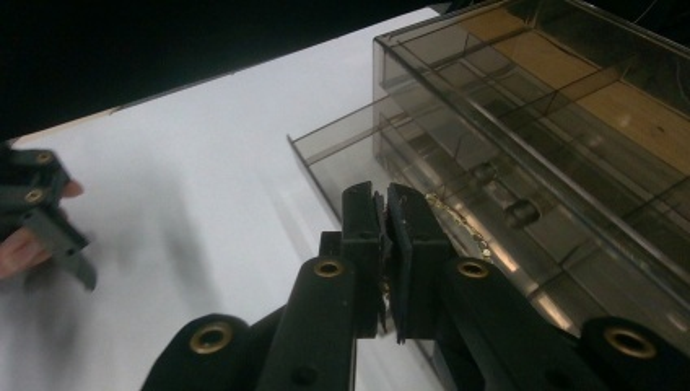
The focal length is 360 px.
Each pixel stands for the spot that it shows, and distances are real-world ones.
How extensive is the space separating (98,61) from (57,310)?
278 millimetres

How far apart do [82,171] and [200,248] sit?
14.9cm

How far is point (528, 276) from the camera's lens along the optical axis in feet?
0.590

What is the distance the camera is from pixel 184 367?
0.051m

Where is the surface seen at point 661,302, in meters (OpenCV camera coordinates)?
(0.107, 0.036, 0.119)

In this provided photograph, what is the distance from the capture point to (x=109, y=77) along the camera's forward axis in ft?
1.293

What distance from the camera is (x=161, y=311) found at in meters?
0.229

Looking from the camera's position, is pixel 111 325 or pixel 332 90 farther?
pixel 332 90

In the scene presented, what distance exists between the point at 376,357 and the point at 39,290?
0.235 metres

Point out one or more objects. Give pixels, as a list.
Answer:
- smoky clear plastic drawer box (521, 123)

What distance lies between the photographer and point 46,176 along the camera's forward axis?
6.82 inches

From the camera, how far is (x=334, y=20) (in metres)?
0.462

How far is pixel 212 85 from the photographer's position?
370 mm

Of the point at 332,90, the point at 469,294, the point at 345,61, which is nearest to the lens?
the point at 469,294

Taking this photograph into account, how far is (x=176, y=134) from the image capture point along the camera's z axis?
0.328 metres

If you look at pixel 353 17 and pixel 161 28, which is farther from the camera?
pixel 353 17

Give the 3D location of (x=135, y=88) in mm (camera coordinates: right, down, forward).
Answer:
(-244, -124, 411)

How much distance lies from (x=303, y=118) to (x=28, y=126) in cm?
31.5
